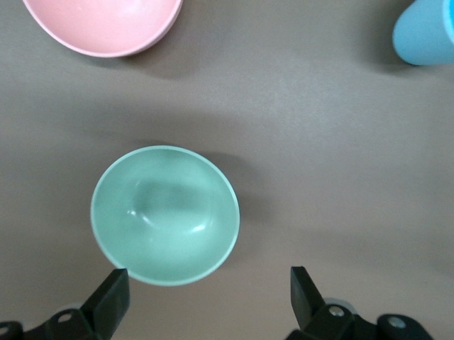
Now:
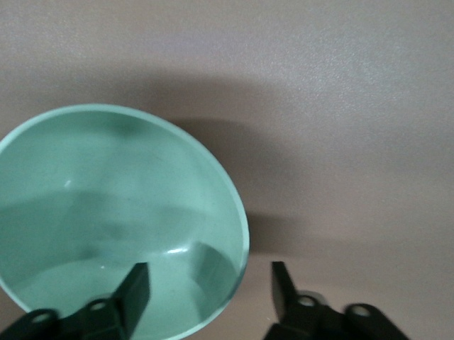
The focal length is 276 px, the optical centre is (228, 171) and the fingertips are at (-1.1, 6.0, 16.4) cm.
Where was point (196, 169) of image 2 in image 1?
[207, 174]
